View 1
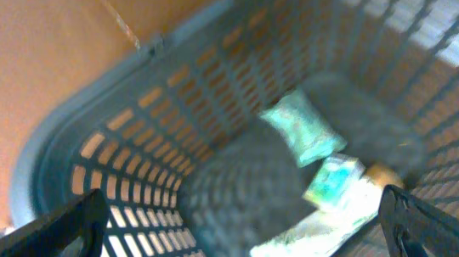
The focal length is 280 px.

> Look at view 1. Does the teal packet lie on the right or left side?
Right.
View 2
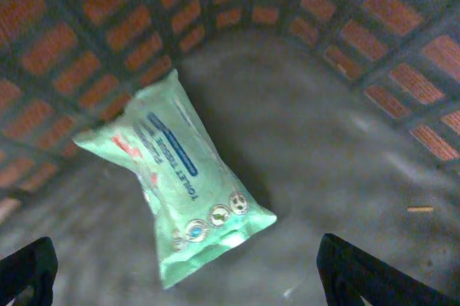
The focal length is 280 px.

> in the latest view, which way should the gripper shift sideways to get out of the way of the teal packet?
Right.
